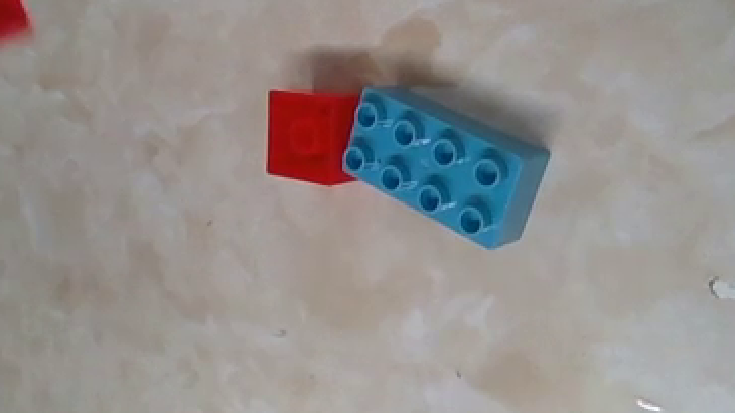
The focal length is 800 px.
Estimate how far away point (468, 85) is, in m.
0.267
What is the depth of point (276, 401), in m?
0.341
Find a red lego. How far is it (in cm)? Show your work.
Position in the image: (309, 123)
Opposite edges: (310, 182), (314, 93)
Apparent size = sqrt((314 - 310)**2 + (182 - 93)**2) = 89 px
Actual size ~ 3.2 cm
Distance = focal length * actual size / apparent size = 800 * 3.2 / 89 = 28.8 cm
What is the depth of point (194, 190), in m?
0.361
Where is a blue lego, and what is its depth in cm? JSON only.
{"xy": [448, 164], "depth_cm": 24.8}
